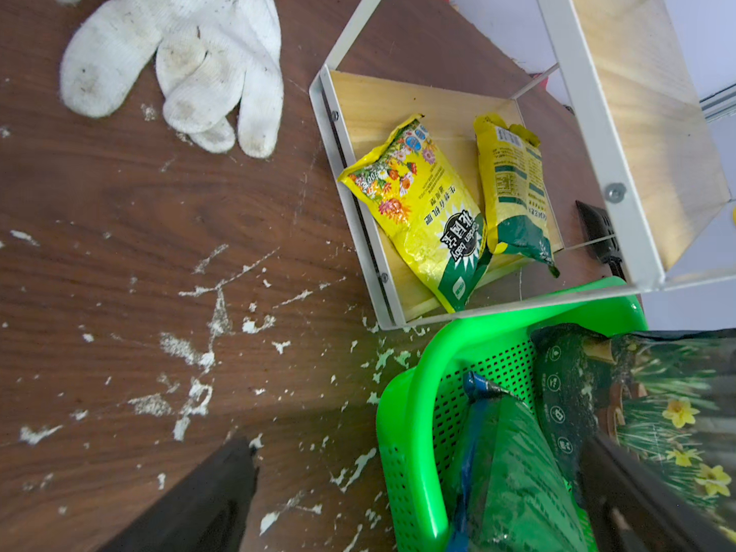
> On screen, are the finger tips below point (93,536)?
no
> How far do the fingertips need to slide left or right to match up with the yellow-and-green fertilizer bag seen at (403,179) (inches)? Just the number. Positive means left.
0.3
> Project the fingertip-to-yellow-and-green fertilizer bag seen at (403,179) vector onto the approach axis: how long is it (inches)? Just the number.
7.6
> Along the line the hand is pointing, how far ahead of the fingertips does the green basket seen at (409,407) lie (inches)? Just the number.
2.5
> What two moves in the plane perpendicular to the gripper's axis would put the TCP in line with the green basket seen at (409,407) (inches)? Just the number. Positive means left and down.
0.1, 2.2
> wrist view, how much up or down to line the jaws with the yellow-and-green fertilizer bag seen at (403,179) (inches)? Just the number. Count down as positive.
-0.9
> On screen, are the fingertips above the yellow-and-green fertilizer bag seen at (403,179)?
no
